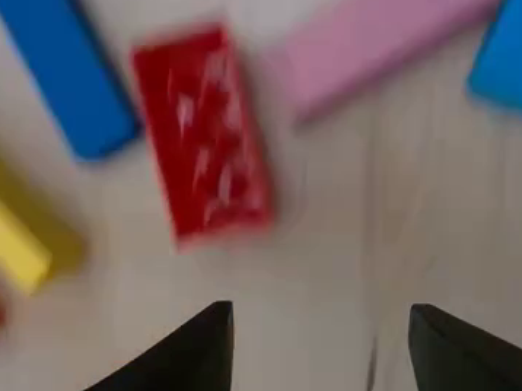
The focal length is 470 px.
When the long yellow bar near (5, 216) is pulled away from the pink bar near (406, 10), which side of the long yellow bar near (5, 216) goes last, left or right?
Right.

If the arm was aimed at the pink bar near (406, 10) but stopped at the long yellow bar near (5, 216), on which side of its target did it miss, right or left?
Left.

